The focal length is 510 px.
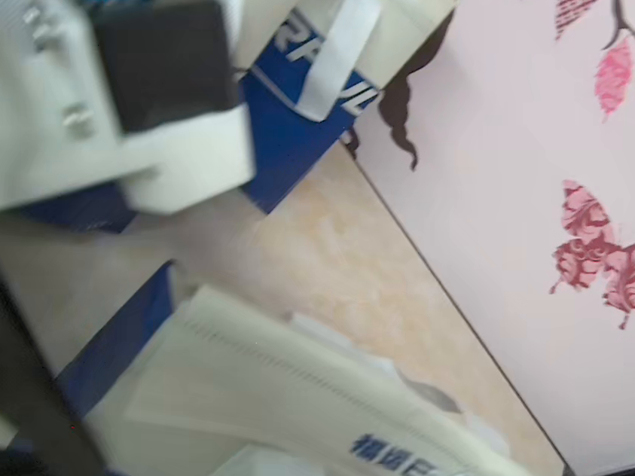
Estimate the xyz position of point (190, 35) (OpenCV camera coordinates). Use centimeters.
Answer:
(-2.7, -4.1, 11.5)

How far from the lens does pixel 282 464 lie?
166mm

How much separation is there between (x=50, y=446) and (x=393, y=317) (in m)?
0.47

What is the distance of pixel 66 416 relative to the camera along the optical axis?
0.14m

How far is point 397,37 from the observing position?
14.12 inches

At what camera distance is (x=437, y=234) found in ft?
2.27

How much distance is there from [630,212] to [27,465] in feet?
1.96

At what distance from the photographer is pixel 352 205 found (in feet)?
2.05

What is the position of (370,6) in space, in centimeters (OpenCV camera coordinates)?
(3.9, -14.9, 34.3)

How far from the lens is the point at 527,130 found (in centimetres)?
57.8

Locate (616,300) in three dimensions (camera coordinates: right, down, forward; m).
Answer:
(0.374, 0.072, 0.586)

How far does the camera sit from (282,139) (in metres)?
0.44

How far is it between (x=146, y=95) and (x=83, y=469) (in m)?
0.10

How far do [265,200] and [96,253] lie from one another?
15.5cm

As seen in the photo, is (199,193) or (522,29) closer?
(199,193)

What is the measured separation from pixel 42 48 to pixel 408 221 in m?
0.63

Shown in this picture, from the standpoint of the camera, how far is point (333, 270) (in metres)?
0.55

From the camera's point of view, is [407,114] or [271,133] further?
[407,114]

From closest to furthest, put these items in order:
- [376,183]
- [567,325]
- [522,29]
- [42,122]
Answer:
[42,122]
[522,29]
[567,325]
[376,183]

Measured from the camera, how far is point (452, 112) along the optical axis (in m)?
0.62

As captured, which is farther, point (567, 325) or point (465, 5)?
point (567, 325)

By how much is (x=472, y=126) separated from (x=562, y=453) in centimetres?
46.4

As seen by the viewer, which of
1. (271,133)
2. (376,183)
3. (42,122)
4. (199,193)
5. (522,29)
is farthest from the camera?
(376,183)
